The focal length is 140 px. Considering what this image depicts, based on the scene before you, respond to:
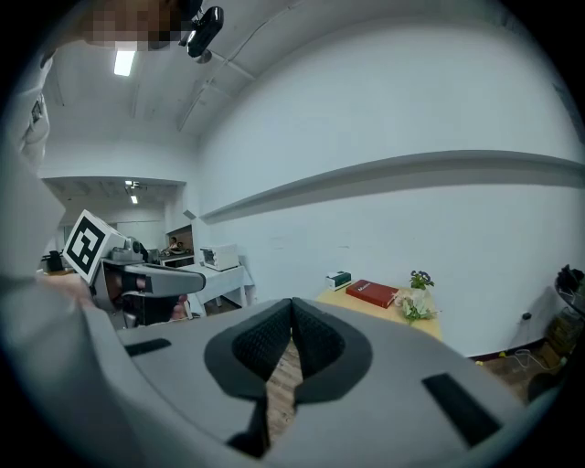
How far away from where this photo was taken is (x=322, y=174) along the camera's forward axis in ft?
2.743

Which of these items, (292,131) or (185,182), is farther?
(185,182)

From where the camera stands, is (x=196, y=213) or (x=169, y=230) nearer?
(x=196, y=213)

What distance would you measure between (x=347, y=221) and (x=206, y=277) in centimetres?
129.7

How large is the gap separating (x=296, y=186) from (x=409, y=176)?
2.604 feet

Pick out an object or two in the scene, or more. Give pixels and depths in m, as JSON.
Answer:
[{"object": "book", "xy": [371, 292], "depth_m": 0.631}]

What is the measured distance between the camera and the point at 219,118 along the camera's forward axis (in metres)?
1.669

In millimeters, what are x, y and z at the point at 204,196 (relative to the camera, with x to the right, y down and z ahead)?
(-1398, -551, 1940)

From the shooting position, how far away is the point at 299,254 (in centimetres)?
114.6

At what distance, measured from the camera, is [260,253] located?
1.423m

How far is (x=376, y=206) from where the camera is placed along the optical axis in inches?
30.74

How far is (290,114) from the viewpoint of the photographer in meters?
0.937

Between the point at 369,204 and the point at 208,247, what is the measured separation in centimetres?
150.6

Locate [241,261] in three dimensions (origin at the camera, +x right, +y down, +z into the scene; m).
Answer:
(-0.631, 0.377, 1.640)

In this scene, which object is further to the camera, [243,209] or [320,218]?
[243,209]

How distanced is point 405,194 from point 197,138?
11.379ft

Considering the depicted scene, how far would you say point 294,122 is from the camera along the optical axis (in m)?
0.918

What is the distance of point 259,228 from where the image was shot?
1.413 m
